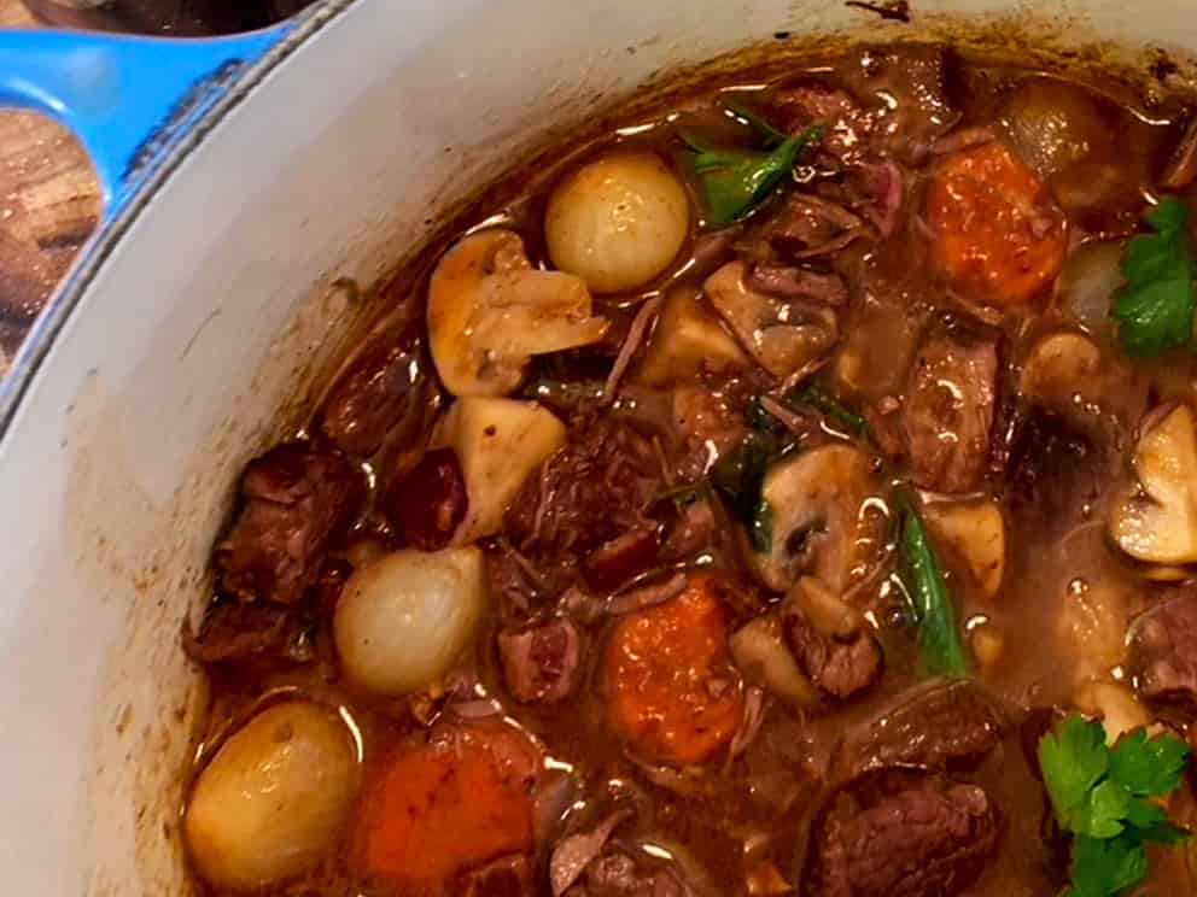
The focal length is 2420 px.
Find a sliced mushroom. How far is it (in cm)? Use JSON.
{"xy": [501, 312], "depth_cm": 42.7}
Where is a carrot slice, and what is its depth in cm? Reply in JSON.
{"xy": [675, 679], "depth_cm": 40.9}
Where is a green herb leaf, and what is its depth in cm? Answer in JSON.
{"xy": [928, 598], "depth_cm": 41.7}
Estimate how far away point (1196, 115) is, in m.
0.452
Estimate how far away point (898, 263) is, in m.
0.439
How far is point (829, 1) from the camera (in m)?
0.437
